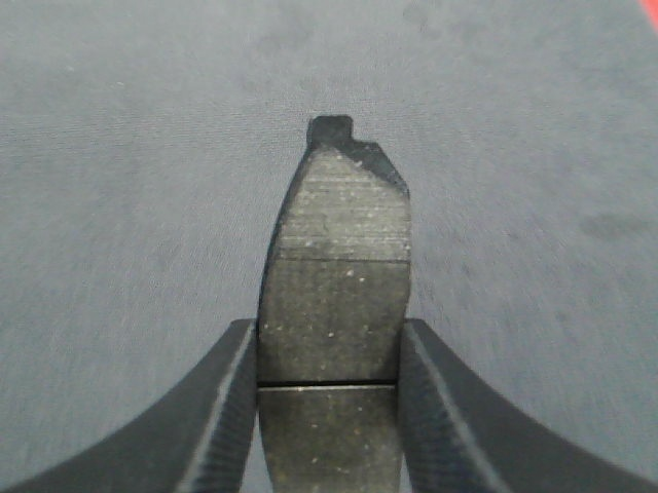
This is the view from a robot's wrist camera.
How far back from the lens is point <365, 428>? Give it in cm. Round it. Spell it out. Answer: twelve centimetres
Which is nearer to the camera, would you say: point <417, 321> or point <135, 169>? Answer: point <417, 321>
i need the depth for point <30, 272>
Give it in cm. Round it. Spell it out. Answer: thirty-one centimetres
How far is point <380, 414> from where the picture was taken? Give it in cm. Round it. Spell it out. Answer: twelve centimetres
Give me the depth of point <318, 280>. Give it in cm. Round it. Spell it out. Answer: eleven centimetres
